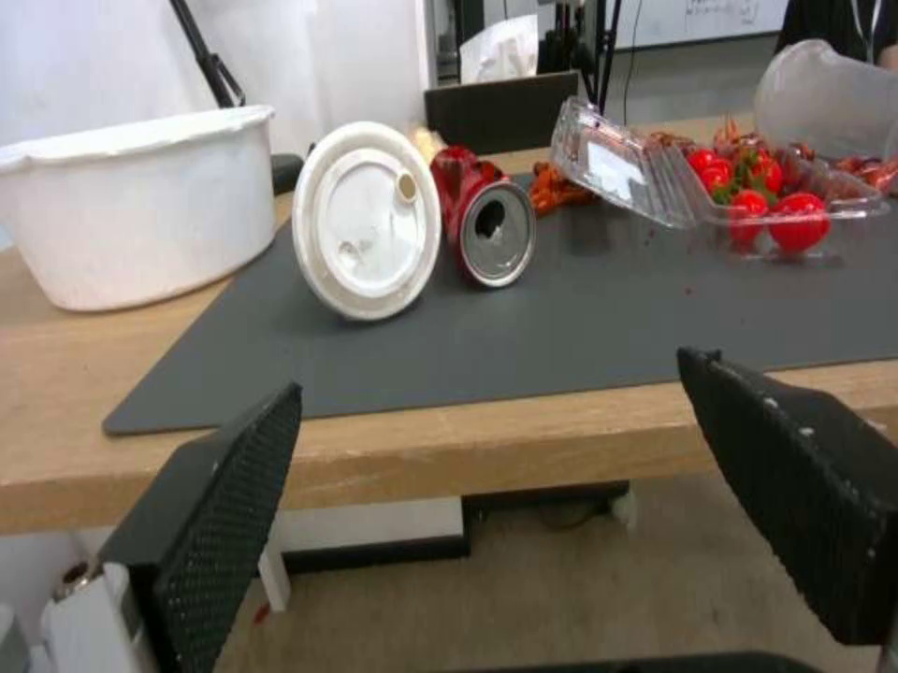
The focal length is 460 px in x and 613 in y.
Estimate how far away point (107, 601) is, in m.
0.059
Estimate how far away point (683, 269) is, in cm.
30.3
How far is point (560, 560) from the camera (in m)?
1.104
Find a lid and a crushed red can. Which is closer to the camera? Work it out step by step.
Lid: pixel (366, 202), depth ≈ 26.4 cm
Crushed red can: pixel (487, 213), depth ≈ 29.9 cm
Depths: 26.4 < 29.9
Answer: lid
